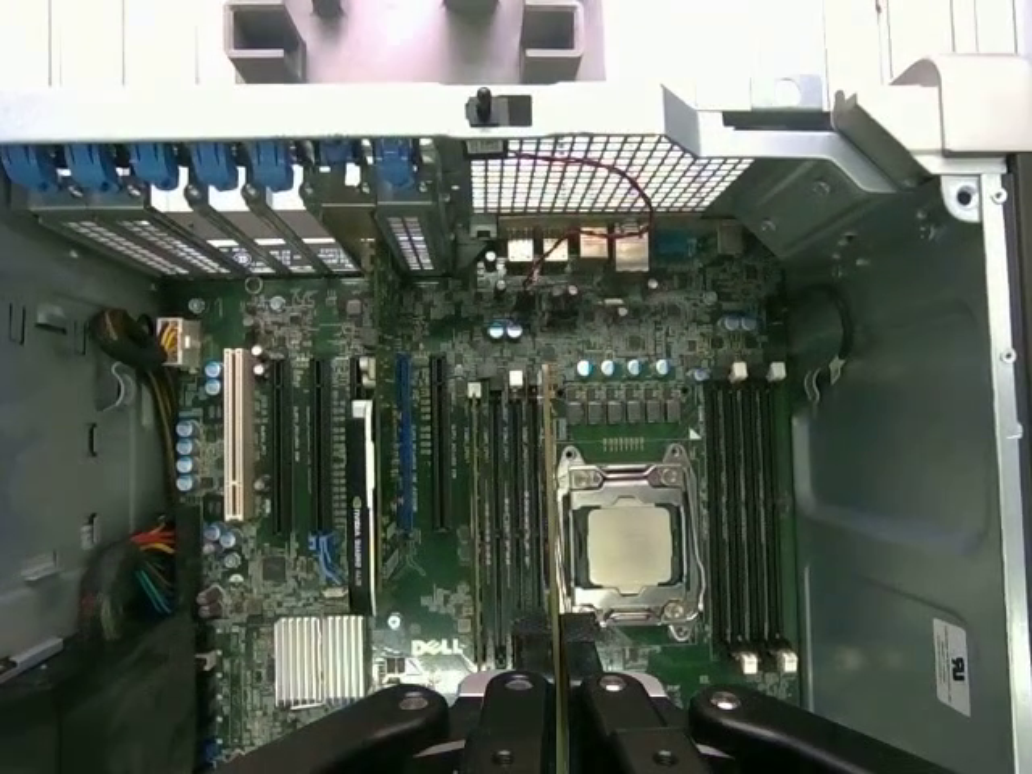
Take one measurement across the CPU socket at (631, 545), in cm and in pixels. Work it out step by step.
True size ≈ 8.2 cm
Endpoints: (625, 465), (637, 624)
Apparent size = sqrt((637 - 625)^2 + (624 - 465)^2) = 159 px
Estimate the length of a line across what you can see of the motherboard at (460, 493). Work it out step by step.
True size ≈ 30.8 cm
Endpoints: (201, 520), (790, 459)
Apparent size = sqrt((790 - 201)^2 + (520 - 459)^2) = 592 px
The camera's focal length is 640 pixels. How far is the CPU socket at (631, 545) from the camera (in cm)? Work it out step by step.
Depth = focal length * true size / apparent size = 640 * 8.2 / 159 = 33.0 cm
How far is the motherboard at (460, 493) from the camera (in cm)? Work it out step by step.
Depth = focal length * true size / apparent size = 640 * 30.8 / 592 = 33.3 cm
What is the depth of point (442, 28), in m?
0.36
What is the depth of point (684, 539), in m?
0.33
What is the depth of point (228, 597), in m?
0.32
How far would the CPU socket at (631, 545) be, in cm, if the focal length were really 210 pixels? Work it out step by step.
Depth = focal length * true size / apparent size = 210 * 8.2 / 159 = 10.8 cm
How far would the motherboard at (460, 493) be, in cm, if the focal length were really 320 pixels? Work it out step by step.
Depth = focal length * true size / apparent size = 320 * 30.8 / 592 = 16.6 cm
